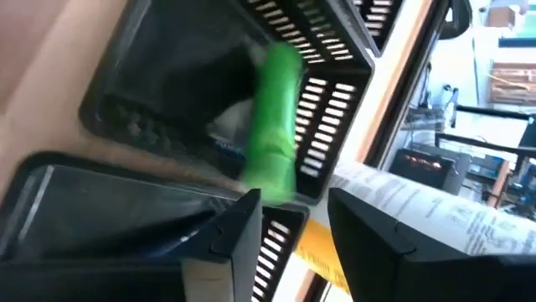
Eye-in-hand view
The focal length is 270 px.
The off-center distance of the green tube at [275, 117] from the gripper centerline is 1.0cm left.
Seen from the hand camera, aiming at the green tube at [275, 117] calls for a shift up.
The along-axis distance from the fingertips to the green tube at [275, 117] works out to 5.6cm.
